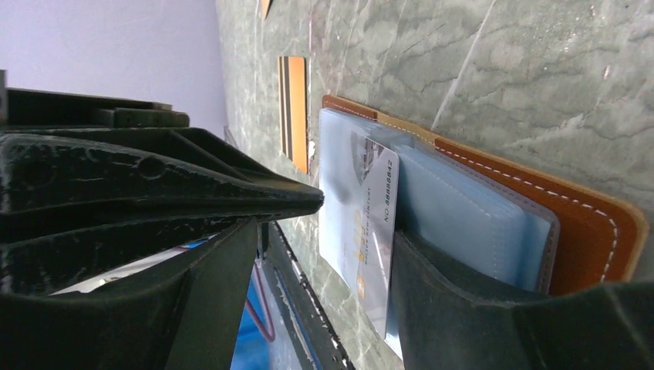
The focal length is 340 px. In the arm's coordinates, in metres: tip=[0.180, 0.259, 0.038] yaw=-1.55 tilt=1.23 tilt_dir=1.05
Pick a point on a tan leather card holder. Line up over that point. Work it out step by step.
Tan leather card holder: at (605, 227)
Going straight down, the gripper lands at: (320, 225)
Offset right in the picture ≈ 0.088 m
Offset up in the picture ≈ 0.036 m
Picture right, in the arm's axes = (cos(yaw), sin(yaw)) = (cos(-1.55), sin(-1.55)) = (0.021, -1.000)
Picture up, in the arm's axes = (-sin(yaw), cos(yaw)) = (1.000, 0.021)
Move = offset right * picture right + offset up * picture up = 0.088 * (0.021, -1.000) + 0.036 * (1.000, 0.021) = (0.038, -0.087) m
Target = tip + move = (0.180, 0.259) + (0.038, -0.087) = (0.218, 0.172) m
Length of the move = sqrt(0.038^2 + (-0.087)^2) = 0.095 m
Lined up to begin with (within 0.02 m)? 0.095 >= 0.02, so no
